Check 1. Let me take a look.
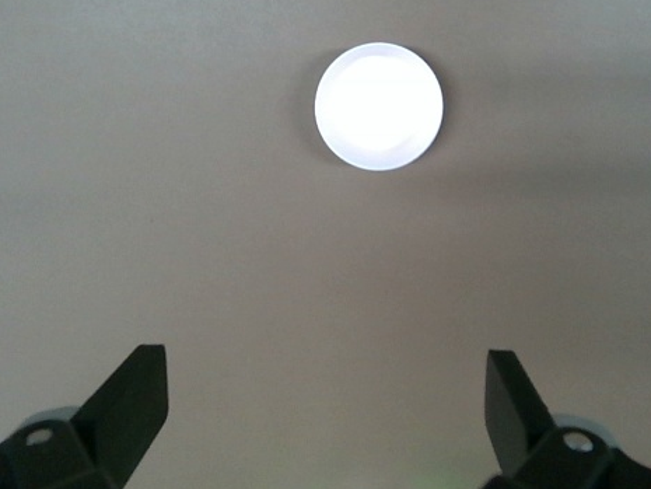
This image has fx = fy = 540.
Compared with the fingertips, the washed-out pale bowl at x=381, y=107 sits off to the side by 1.2 inches right.
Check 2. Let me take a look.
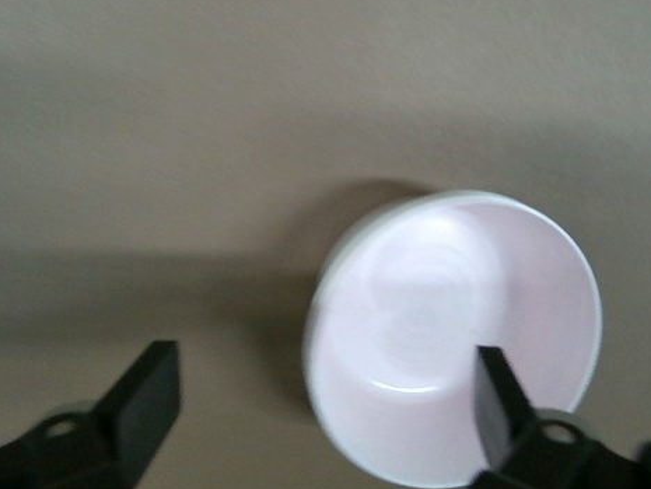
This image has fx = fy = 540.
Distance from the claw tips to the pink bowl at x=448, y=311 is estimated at 3.3 inches.
